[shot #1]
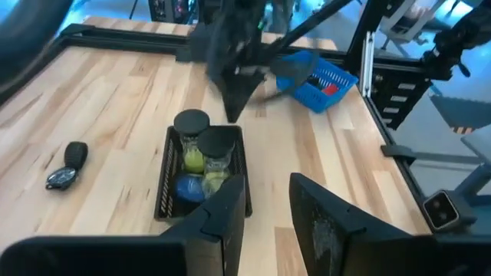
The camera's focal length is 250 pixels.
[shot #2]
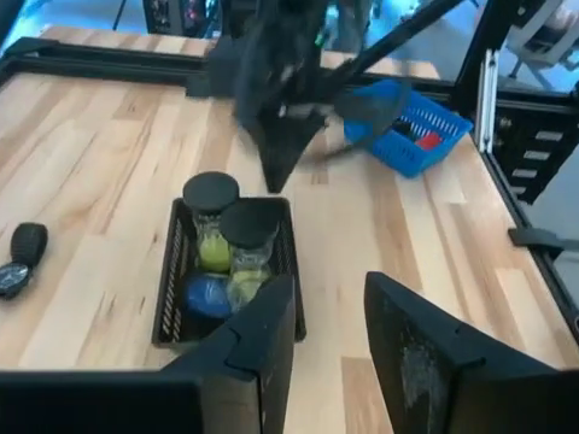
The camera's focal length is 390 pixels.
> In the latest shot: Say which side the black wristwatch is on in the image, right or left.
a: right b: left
b
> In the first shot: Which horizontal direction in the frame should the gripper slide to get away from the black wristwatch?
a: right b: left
a
